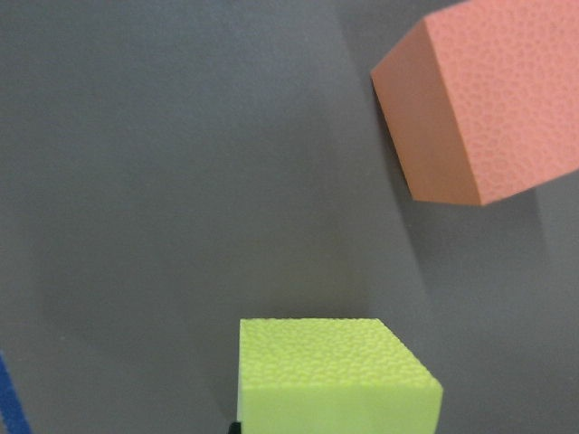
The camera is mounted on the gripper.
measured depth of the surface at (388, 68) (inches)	6.5
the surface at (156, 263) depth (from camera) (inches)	7.3
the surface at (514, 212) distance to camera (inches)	7.8
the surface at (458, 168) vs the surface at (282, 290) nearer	surface at (458, 168)
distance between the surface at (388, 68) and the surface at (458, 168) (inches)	2.1
